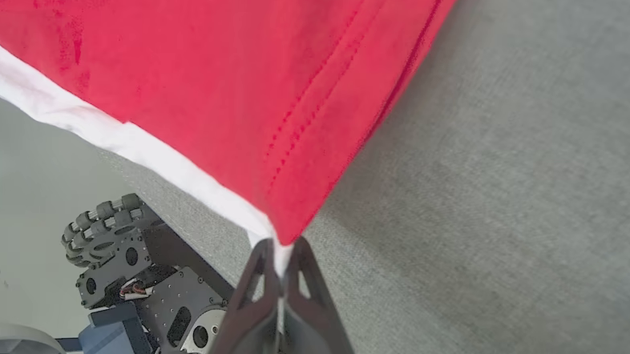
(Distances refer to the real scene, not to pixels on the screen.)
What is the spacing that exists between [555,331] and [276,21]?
0.13 meters

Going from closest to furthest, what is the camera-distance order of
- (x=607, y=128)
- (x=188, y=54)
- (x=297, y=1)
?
(x=607, y=128), (x=297, y=1), (x=188, y=54)

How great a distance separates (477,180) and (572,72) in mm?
39

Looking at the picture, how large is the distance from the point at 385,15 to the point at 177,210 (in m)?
0.13

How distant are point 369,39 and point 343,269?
82 millimetres

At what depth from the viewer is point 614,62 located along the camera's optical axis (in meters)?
0.12

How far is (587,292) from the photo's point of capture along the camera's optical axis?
113mm

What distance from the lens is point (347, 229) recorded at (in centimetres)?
15.1

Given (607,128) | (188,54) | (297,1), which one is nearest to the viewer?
(607,128)

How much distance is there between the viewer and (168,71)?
0.17 metres

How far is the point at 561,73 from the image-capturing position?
121 mm

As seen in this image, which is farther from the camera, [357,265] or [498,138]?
[357,265]

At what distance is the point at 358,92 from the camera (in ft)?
0.44

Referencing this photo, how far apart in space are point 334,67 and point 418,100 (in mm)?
31

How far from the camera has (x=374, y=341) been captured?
14.1cm

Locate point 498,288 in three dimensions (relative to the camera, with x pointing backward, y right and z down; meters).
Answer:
(-0.125, 0.057, 0.035)

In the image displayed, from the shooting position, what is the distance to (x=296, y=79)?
141 millimetres

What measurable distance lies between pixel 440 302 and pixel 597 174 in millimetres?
58

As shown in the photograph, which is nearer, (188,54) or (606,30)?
(606,30)

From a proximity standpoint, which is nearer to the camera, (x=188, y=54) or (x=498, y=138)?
(x=498, y=138)

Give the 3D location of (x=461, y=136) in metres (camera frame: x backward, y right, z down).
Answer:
(-0.133, 0.046, -0.013)

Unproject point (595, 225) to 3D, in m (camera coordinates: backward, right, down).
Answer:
(-0.114, 0.077, 0.014)

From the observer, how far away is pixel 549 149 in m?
0.12
